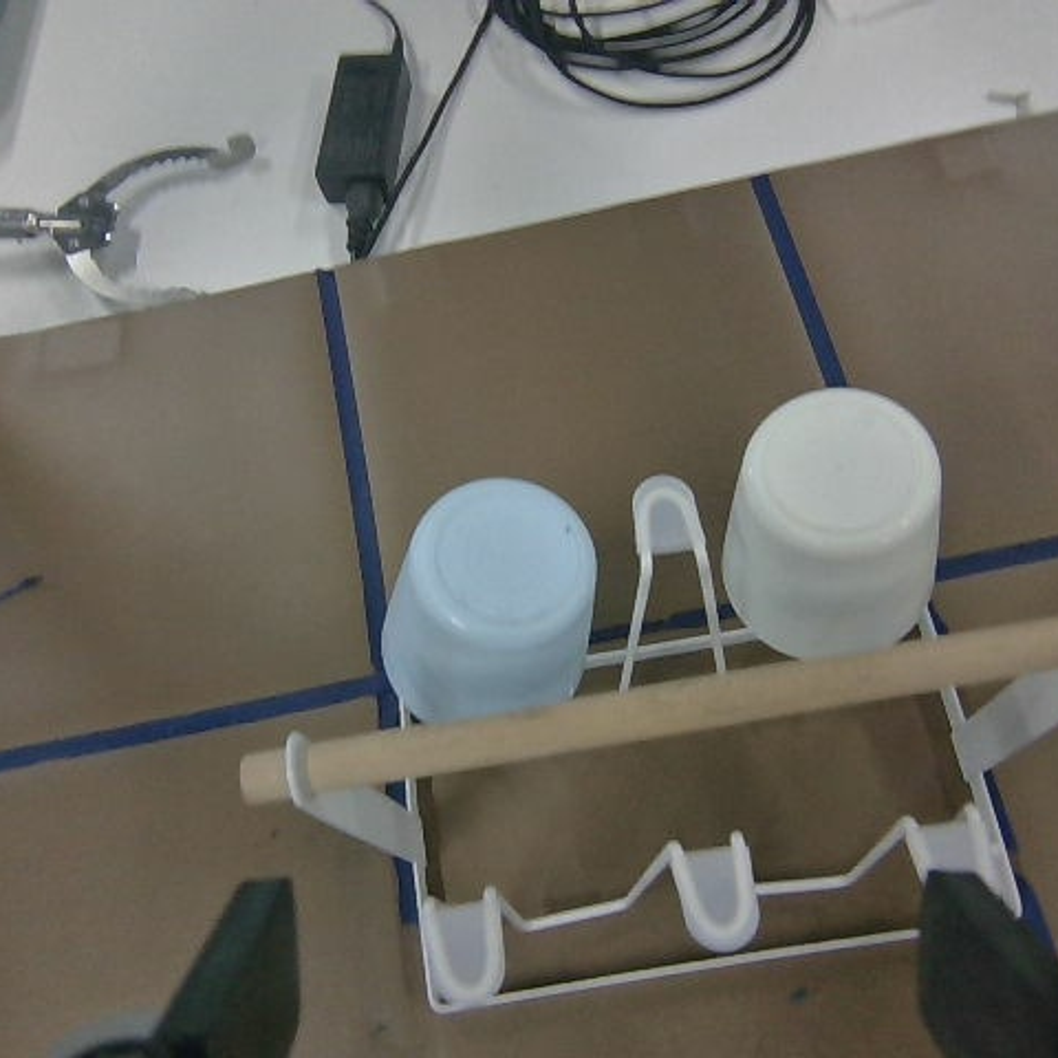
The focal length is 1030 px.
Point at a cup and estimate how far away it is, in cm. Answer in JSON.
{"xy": [834, 523], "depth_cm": 34.2}
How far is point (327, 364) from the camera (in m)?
0.530
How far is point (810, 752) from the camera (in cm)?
42.6
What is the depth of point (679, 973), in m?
0.399
